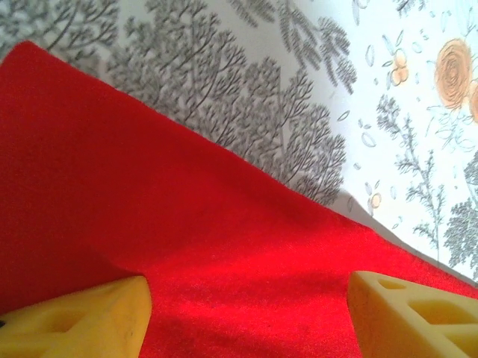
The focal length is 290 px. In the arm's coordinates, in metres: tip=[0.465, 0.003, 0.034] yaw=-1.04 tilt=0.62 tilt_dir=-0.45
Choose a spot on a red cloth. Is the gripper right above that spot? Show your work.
Red cloth: pixel (115, 193)
Where the gripper would land: (225, 268)
Gap right in the picture ~ -0.035 m
Gap up in the picture ~ 0.032 m
Picture right, in the arm's axes = (cos(yaw), sin(yaw)) = (cos(-1.04), sin(-1.04)) = (0.506, -0.862)
Picture up, in the arm's axes = (-sin(yaw), cos(yaw)) = (0.862, 0.506)
Move = gap right * picture right + gap up * picture up = -0.035 * (0.506, -0.862) + 0.032 * (0.862, 0.506) = (0.010, 0.046) m
New position = tip + move = (0.465, 0.003) + (0.010, 0.046) = (0.475, 0.049) m
Distance to move = sqrt(0.010**2 + 0.046**2) = 0.047 m
Lined up (within 0.02 m)? 0.047 >= 0.02, so no
